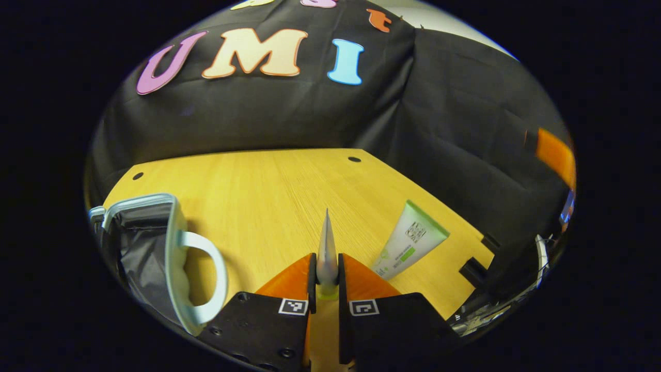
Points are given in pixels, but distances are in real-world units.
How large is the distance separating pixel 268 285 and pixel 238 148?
0.584 m

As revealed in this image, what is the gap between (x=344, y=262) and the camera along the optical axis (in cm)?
11.8

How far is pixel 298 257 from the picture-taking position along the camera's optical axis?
22.5cm

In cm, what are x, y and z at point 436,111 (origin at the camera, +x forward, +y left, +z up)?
(58.1, -50.3, 42.3)

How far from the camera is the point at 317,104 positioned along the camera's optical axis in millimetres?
545

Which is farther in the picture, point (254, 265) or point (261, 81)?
point (261, 81)

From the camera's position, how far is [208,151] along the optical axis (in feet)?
1.517

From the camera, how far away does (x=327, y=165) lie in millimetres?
540

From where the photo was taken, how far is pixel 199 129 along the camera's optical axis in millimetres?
392

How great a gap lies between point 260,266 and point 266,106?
1.765 ft

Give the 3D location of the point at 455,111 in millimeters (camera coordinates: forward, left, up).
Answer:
(535, -598, 427)

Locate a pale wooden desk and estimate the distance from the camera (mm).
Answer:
(268, 191), 360 mm

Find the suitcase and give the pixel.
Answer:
(155, 248)

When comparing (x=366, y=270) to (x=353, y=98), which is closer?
(x=366, y=270)

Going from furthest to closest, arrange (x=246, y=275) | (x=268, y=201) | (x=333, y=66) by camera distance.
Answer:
(x=333, y=66)
(x=268, y=201)
(x=246, y=275)

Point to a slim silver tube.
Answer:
(326, 248)

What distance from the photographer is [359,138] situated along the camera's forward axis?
75.1 cm

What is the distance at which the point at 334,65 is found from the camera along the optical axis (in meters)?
0.452

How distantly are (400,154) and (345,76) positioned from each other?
0.554 meters

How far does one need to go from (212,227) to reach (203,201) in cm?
9.3
